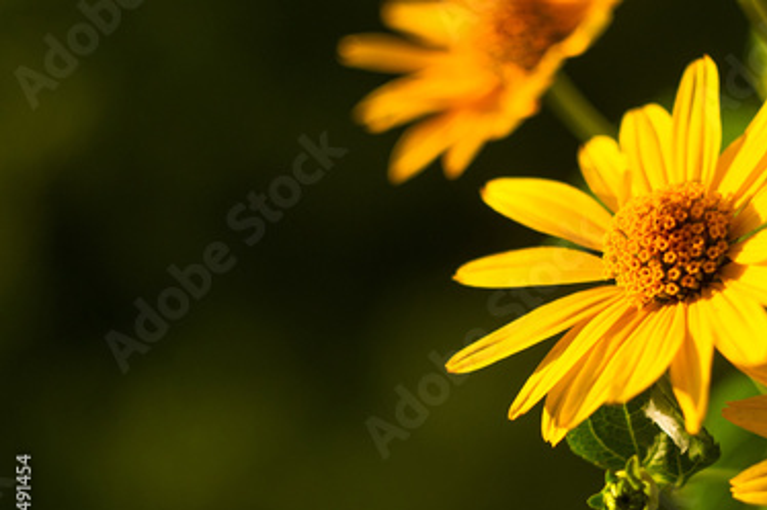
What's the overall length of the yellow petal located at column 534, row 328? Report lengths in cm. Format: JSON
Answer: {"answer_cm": 2.5}
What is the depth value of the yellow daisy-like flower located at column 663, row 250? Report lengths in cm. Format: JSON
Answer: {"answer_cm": 22.6}
